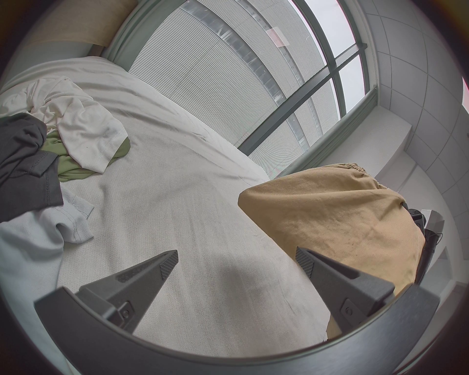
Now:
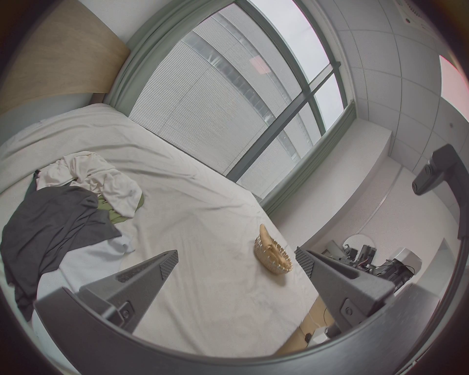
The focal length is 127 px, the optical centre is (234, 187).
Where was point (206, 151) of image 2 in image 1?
[217, 116]
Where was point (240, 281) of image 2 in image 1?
[275, 281]
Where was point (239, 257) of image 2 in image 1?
[268, 245]
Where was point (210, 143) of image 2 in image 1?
[223, 108]
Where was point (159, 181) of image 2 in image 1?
[158, 131]
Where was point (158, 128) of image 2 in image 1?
[163, 86]
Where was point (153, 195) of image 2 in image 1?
[147, 145]
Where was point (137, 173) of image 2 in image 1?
[127, 116]
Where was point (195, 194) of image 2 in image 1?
[207, 156]
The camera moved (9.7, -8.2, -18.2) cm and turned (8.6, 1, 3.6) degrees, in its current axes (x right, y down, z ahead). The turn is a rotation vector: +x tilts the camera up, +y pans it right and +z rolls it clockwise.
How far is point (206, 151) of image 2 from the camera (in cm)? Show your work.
Match in image 1: (217, 116)
Lens distortion: too large to triangulate
Depth ≈ 138.1 cm
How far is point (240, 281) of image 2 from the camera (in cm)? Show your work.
Match in image 1: (275, 281)
Lens distortion: too large to triangulate
Depth ≈ 42.5 cm
